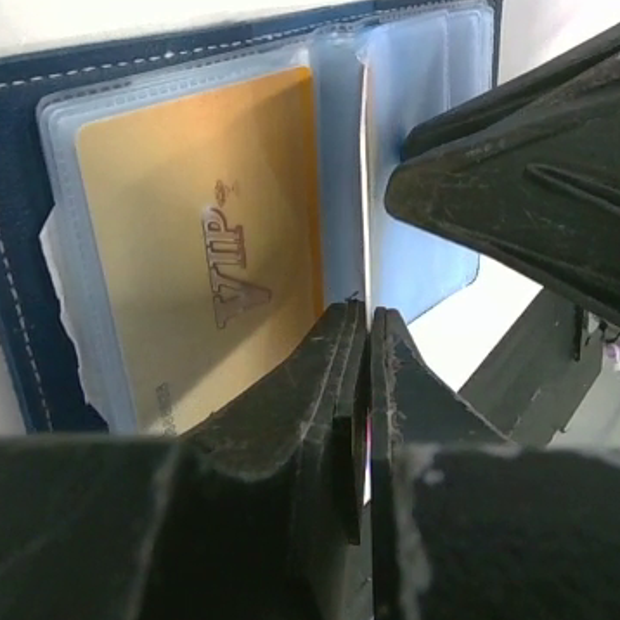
**Question:** what is distance of the card holder at (14, 113) to the camera
I need it in m. Roughly is fine.
**Answer:** 0.11 m.

**Question:** remaining gripper advance to the gold credit card at (200, 182) in m? Roughly is fine.
**Answer:** 0.01 m.

**Question:** How far do the fingertips need to slide left or right to match up with the gold credit card at (200, 182) in m? Roughly is fine.
**Answer:** Left: 0.03 m.

**Question:** Relative to where the hand is now, is the card holder at (14, 113) left or right?
**Answer:** Left.

